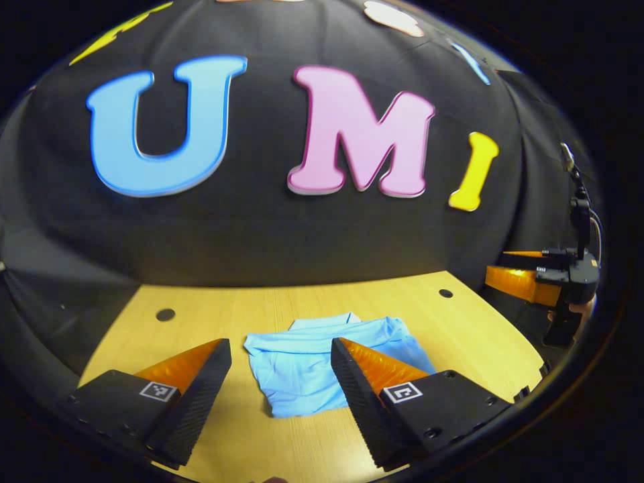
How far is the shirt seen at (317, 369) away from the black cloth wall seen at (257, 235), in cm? Approx. 33.3 centimeters
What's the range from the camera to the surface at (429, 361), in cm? Approx. 35.3 centimeters
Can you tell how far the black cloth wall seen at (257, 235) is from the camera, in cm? Approx. 44.5 centimeters
